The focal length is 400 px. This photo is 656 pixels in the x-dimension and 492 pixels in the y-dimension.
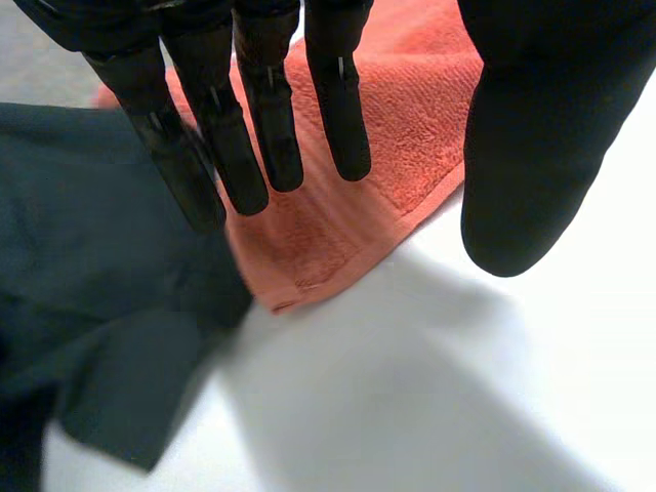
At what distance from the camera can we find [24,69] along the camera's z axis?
1.788 ft

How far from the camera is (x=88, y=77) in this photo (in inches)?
23.00

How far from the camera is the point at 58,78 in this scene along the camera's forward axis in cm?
56.7

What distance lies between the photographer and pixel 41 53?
547 millimetres

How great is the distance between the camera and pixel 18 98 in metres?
0.55

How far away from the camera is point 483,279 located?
15.5 centimetres

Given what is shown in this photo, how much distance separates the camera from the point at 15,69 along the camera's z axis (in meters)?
0.54
